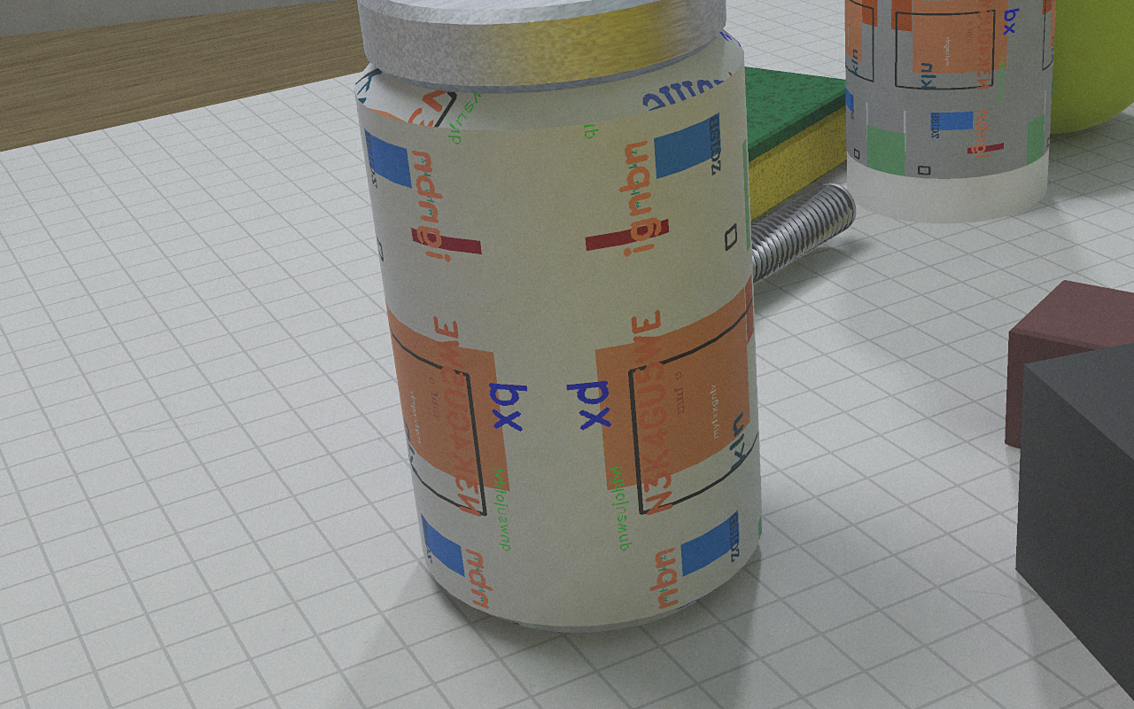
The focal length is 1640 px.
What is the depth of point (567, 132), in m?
0.286
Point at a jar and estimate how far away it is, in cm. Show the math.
Pixel: (568, 298)
Opposite edges: (388, 319), (753, 305)
Size in pixels = sqrt((753 - 388)^2 + (319 - 305)^2) = 365 px
Real size ≈ 7.3 cm
Distance = focal length * real size / size in pixels = 1640 * 7.3 / 365 = 32.8 cm
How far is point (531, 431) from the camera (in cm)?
31.3
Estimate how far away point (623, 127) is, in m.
0.288
